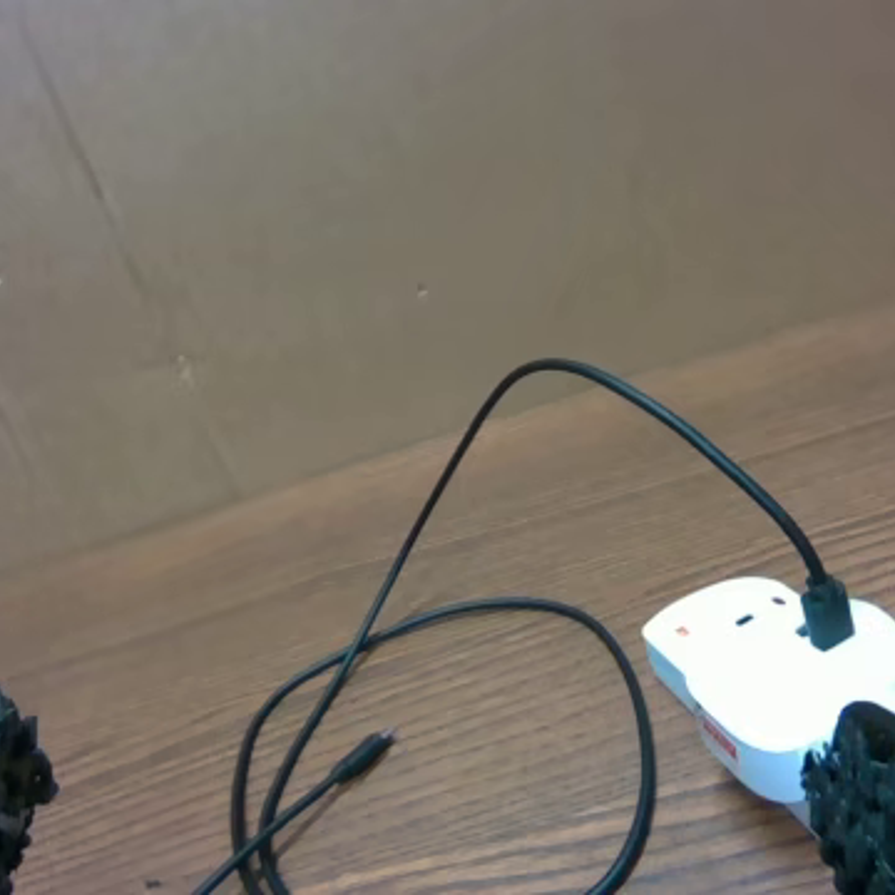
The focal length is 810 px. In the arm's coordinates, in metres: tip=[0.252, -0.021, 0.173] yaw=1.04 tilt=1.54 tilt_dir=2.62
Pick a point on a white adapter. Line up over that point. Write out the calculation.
White adapter: at (764, 687)
Going straight down, the gripper lands: below the picture
Error right in the picture: about 0.066 m
Error up in the picture: about 0.130 m
Picture right, in the arm's axes = (cos(yaw), sin(yaw)) = (cos(1.04), sin(1.04)) = (0.506, 0.862)
Picture up, in the arm's axes = (-sin(yaw), cos(yaw)) = (-0.862, 0.506)
Move = error right * picture right + error up * picture up = 0.066 * (0.506, 0.862) + 0.130 * (-0.862, 0.506) = (-0.079, 0.123) m
New position = tip + move = (0.252, -0.021) + (-0.079, 0.123) = (0.173, 0.102) m
Distance to move = sqrt((-0.079)^2 + 0.123^2) = 0.146 m
Already lined up (within 0.02 m)? 0.146 >= 0.02, so no
